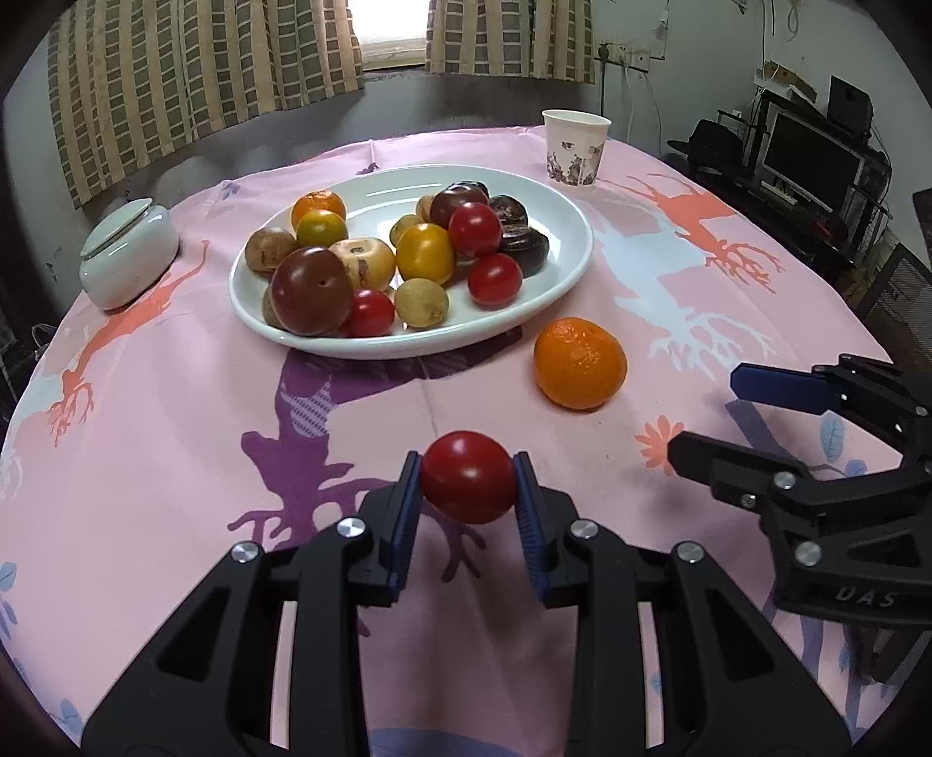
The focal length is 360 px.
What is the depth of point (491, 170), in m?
0.30
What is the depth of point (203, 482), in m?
0.14
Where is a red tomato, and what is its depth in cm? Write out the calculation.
Position in the image: (467, 471)
Opposite edges: (433, 443), (506, 512)
Size in pixels = √((506 − 433)² + (512 − 443)²) = 100 px
Actual size ≈ 3.1 cm
Depth = focal length × actual size ÷ size in pixels = 360 × 3.1 ÷ 100 = 11.2 cm
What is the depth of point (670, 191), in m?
0.33
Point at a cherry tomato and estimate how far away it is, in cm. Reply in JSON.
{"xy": [473, 229], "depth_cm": 18.4}
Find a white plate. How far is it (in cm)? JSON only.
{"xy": [377, 198], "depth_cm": 29.9}
